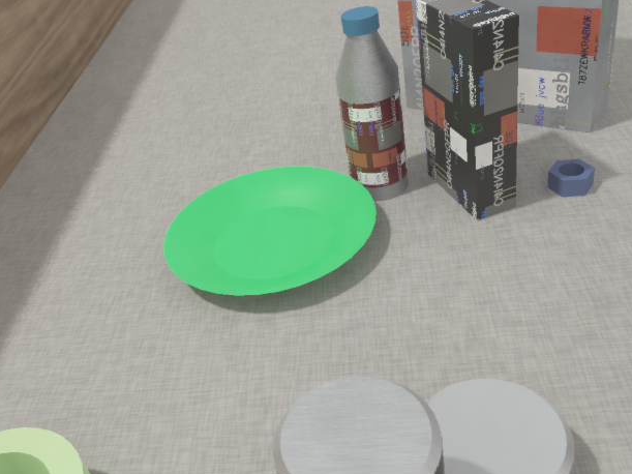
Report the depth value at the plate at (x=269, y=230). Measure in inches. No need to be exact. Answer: The camera depth at the plate at (x=269, y=230) is 24 in.
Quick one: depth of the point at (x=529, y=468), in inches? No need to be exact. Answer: The point at (x=529, y=468) sits 14 in from the camera.
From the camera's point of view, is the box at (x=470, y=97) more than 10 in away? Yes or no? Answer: yes
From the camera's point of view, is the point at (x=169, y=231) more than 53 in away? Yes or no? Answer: no
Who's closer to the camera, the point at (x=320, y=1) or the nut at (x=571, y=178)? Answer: Weighing the point at (x=320, y=1) against the nut at (x=571, y=178) for camera distance, the nearer is the nut at (x=571, y=178).
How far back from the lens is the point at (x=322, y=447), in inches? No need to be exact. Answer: Along the camera's viewing axis, the point at (x=322, y=447) is 12 in out.
